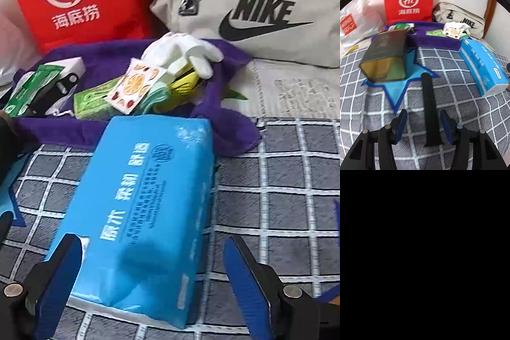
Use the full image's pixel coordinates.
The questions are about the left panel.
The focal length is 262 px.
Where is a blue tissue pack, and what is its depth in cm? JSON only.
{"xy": [142, 222], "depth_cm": 15.1}
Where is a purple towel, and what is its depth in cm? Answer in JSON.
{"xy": [84, 134], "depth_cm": 27.1}
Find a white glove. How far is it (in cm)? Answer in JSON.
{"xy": [185, 52], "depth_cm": 25.0}
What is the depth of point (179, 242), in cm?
14.3
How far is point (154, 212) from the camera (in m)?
0.155
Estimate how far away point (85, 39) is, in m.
0.425
